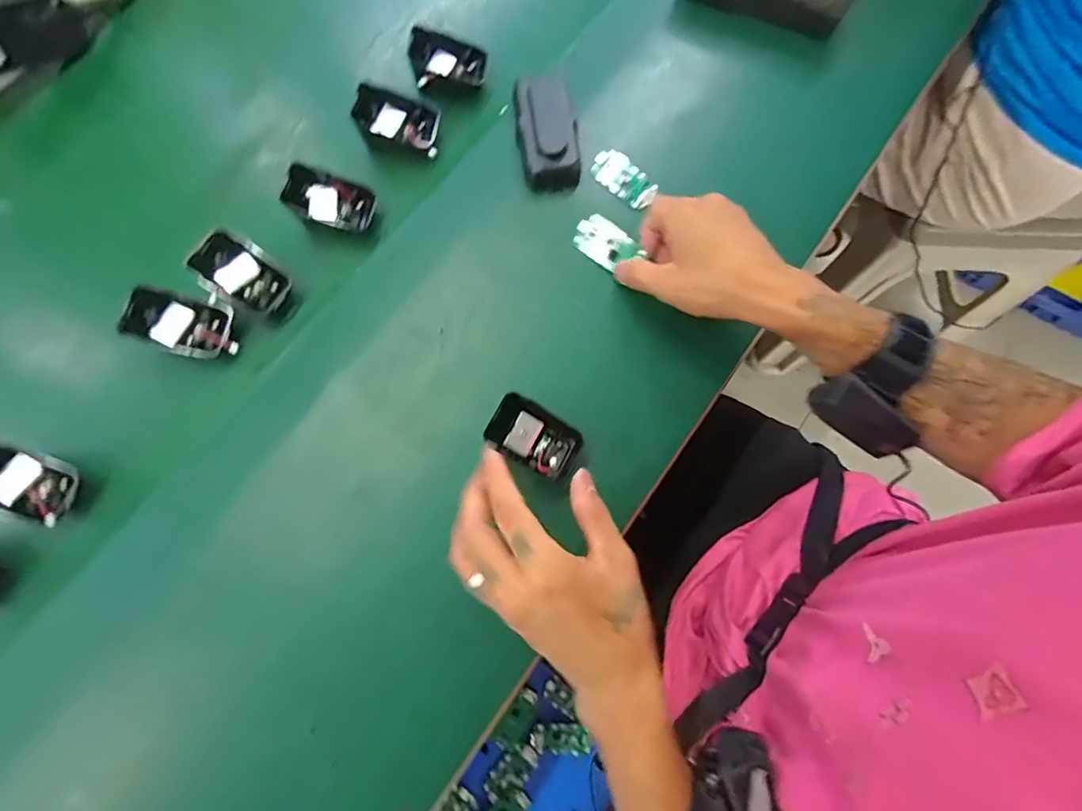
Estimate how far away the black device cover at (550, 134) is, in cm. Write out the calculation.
Endpoints: (540, 76), (553, 192)
Physical size ≈ 10.3 cm
Apparent size = √((553 − 540)² + (192 − 76)²) = 117 px
Focal length ≈ 500 px
Depth = focal length × physical size ÷ apparent size = 500 × 10.3 ÷ 117 = 44.0 cm
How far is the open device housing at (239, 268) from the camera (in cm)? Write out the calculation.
Endpoints: (202, 241), (284, 306)
Physical size ≈ 8.2 cm
Apparent size = √((284 − 202)² + (306 − 241)²) = 105 px
Depth = focal length × physical size ÷ apparent size = 500 × 8.2 ÷ 105 = 39.0 cm
